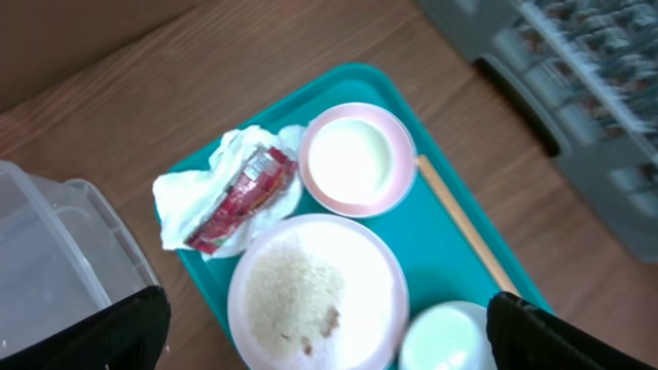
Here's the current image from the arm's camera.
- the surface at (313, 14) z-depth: 41.4 cm
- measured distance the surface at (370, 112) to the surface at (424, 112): 9.5 cm
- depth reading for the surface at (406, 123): 39.1 cm
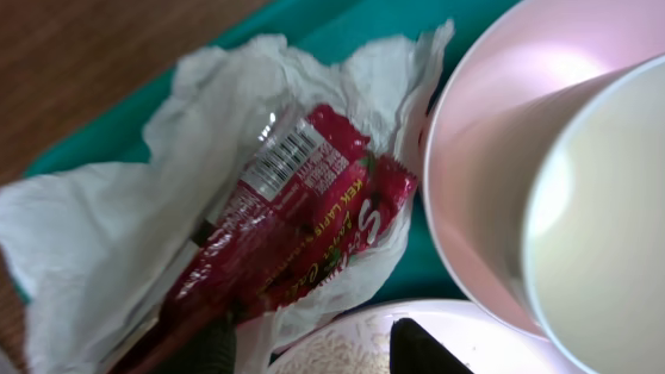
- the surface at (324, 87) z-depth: 14.3 cm
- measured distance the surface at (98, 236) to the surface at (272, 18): 10.8 cm
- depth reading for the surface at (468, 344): 17.4 cm
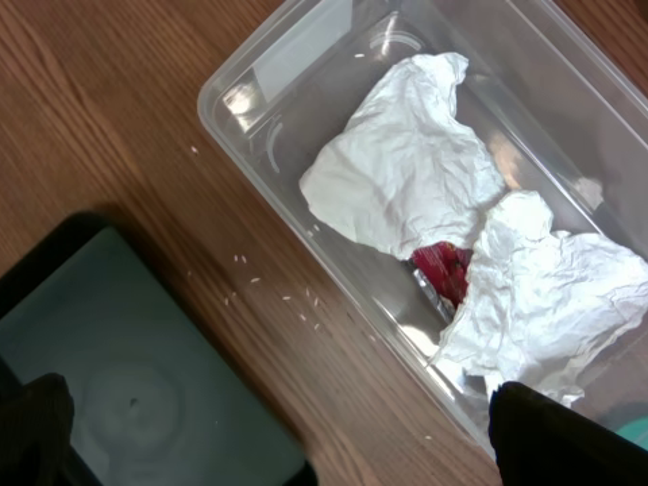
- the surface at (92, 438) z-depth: 33.7 cm
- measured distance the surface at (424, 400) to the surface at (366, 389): 4.6 cm
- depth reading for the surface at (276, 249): 34.7 cm
